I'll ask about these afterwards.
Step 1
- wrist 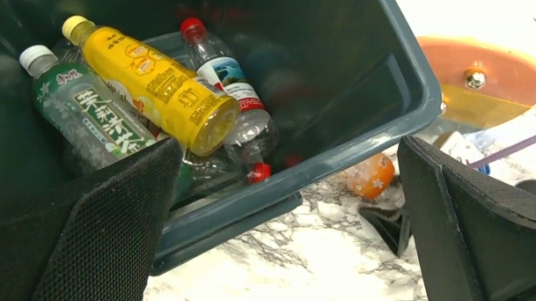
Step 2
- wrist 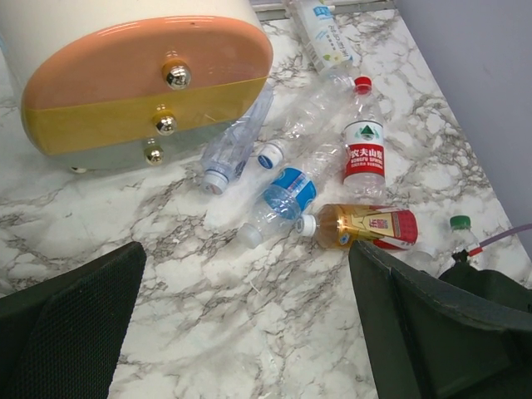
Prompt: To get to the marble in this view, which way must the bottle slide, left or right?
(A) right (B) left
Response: B

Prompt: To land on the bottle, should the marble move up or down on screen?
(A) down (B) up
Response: B

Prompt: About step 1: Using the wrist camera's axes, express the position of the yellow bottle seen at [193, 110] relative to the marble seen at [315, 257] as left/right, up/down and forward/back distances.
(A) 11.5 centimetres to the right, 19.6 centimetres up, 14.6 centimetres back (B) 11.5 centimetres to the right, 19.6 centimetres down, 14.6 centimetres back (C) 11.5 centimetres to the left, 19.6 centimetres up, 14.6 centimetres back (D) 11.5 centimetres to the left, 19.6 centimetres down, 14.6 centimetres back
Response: C

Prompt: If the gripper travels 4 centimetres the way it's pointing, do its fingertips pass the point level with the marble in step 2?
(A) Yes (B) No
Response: B

